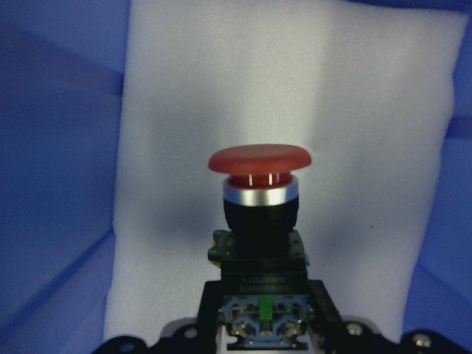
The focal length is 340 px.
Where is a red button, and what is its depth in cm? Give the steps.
Location: (261, 165)
Edge pixels: (209, 165), (307, 165)
Span in pixels = 307 - 209 = 98 px
True span: about 3.9 cm
Depth = focal length * true span / span in pixels = 340 * 3.9 / 98 = 13.5 cm
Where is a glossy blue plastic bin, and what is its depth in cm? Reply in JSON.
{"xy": [63, 51], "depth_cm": 12.0}
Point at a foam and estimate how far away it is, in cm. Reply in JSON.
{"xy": [346, 81], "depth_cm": 17.9}
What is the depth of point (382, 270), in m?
0.195
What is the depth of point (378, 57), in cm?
17.8
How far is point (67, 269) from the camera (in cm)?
14.5
